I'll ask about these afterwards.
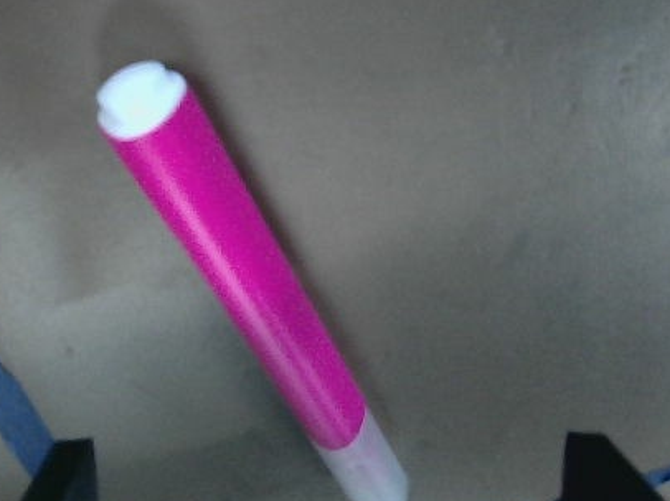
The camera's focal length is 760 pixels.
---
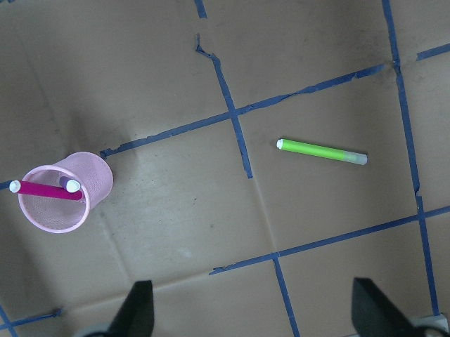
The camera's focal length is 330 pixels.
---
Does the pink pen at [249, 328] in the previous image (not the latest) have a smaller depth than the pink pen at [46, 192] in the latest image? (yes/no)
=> Yes.
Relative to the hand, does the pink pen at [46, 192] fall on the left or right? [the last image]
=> left
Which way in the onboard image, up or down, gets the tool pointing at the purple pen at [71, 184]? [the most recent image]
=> up
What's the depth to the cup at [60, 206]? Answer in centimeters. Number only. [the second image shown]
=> 46.2
